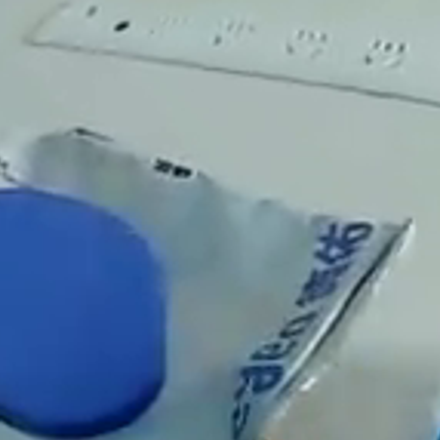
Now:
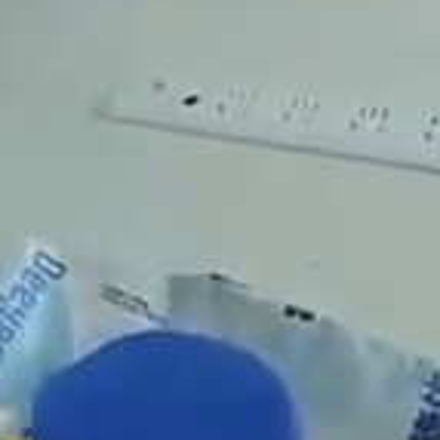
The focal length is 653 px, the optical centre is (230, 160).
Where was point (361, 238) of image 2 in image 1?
[292, 157]
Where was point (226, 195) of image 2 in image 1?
[151, 115]
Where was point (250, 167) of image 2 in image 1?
[179, 88]
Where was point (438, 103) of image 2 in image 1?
[380, 29]
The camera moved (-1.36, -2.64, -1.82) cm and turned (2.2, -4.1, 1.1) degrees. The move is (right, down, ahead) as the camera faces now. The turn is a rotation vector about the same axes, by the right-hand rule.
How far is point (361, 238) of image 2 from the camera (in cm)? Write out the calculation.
Match in image 1: (292, 157)
Lens distortion: small
Corrected for the turn = (292, 157) rotated by (-2.2, 4.1, -1.1) degrees = (340, 181)
Shift in y = 181 - 238 = -57 px
Pixels from centre = 181 - 160 = 21 px
Depth = (focal length · move down - pixels from centre · move ahead) / shift = (653 · (-2.64) - 21 · (-1.82)) / (-57) = (-1723.92 - (-38.22)) / (-57) = -1685.7 / (-57) = 29.6 cm
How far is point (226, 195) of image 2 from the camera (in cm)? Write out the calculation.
Match in image 1: (151, 115)
Lens distortion: small
Corrected for the turn = (151, 115) rotated by (-2.2, 4.1, -1.1) degrees = (198, 141)
Shift in y = 141 - 195 = -54 px
Pixels from centre = 141 - 160 = -19 px
Depth = (focal length · move down - pixels from centre · move ahead) / shift = (653 · (-2.64) - (-19) · (-1.82)) / (-54) = (-1723.92 - 34.58) / (-54) = -1758.5 / (-54) = 32.6 cm
